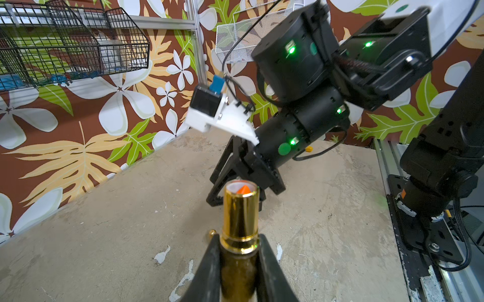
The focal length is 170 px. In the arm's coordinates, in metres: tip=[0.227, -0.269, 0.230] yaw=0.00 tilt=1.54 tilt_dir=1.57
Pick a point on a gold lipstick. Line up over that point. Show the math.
Gold lipstick: pixel (240, 209)
Spot straight below the gripper: (240, 244)
Gap right in the picture ≈ 0.002 m
Gap up in the picture ≈ -0.009 m (as if seen from straight overhead; perspective puts the point's pixel above the landing spot)
Picture right, in the arm's axes = (cos(yaw), sin(yaw)) = (cos(0.00), sin(0.00)) = (1.000, 0.000)
Picture up, in the arm's axes = (-sin(yaw), cos(yaw)) = (0.000, 1.000)
Move = gap right × picture right + gap up × picture up = 0.002 × (1.000, 0.000) + (-0.009) × (0.000, 1.000) = (0.002, -0.009) m
Goal = tip + move = (0.227, -0.269) + (0.002, -0.009) = (0.229, -0.278) m
Distance to move = √(0.002² + (-0.009)²) = 0.009 m
Lined up before moving (within 0.02 m)? 0.009 < 0.02, so yes
